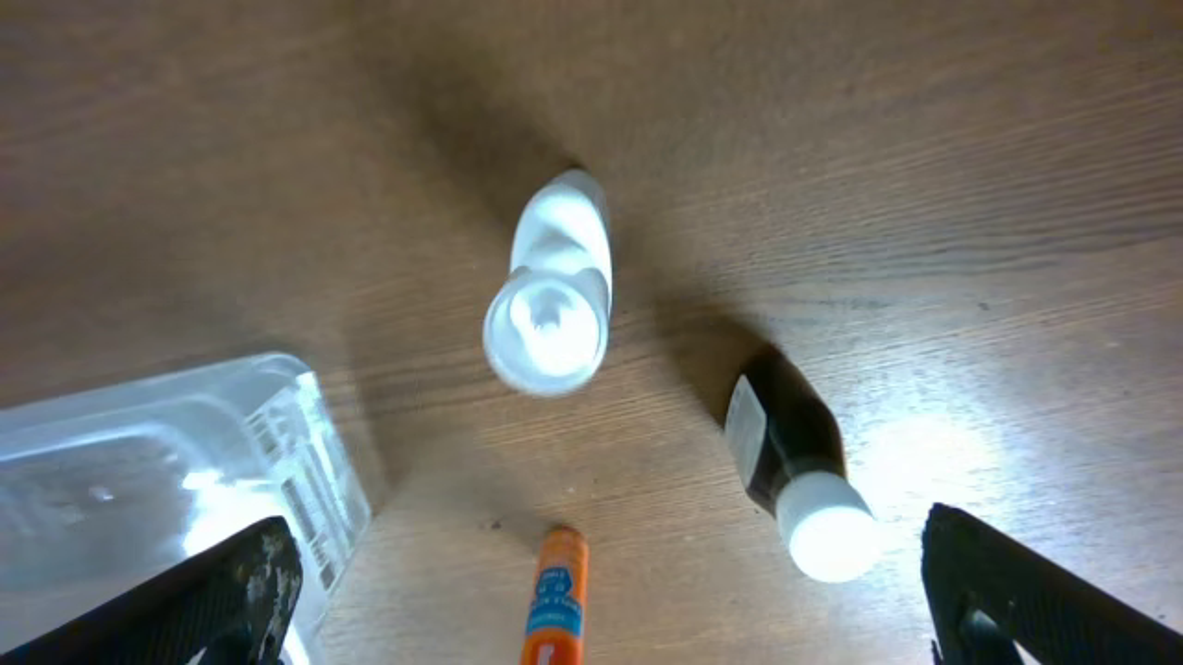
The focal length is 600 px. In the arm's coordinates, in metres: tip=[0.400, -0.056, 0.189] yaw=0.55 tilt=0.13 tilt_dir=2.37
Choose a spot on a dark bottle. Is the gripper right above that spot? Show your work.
Dark bottle: pixel (782, 433)
Going straight down, the gripper lands at: (594, 392)
Offset right in the picture ≈ 0.072 m
Offset up in the picture ≈ -0.045 m
Picture right, in the arm's axes = (cos(yaw), sin(yaw)) = (cos(0.55), sin(0.55)) = (0.853, 0.523)
Picture up, in the arm's axes = (-sin(yaw), cos(yaw)) = (-0.523, 0.853)
Move = offset right × picture right + offset up × picture up = 0.072 × (0.853, 0.523) + (-0.045) × (-0.523, 0.853) = (0.085, -0.001) m
Target = tip + move = (0.400, -0.056) + (0.085, -0.001) = (0.485, -0.057) m
Distance to move = √(0.085² + (-0.001)²) = 0.085 m
Lined up (within 0.02 m)? 0.085 ≥ 0.02, so no
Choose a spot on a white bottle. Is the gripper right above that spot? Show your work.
White bottle: pixel (551, 303)
Going straight down, the gripper lands at: (594, 392)
Offset right in the picture ≈ -0.010 m
Offset up in the picture ≈ 0.024 m
Picture right, in the arm's axes = (cos(yaw), sin(yaw)) = (cos(0.55), sin(0.55)) = (0.853, 0.523)
Picture up, in the arm's axes = (-sin(yaw), cos(yaw)) = (-0.523, 0.853)
Move = offset right × picture right + offset up × picture up = -0.010 × (0.853, 0.523) + 0.024 × (-0.523, 0.853) = (-0.021, 0.015) m
Target = tip + move = (0.400, -0.056) + (-0.021, 0.015) = (0.379, -0.041) m
Distance to move = √((-0.021)² + 0.015²) = 0.026 m
Lined up (within 0.02 m)? 0.026 ≥ 0.02, so no
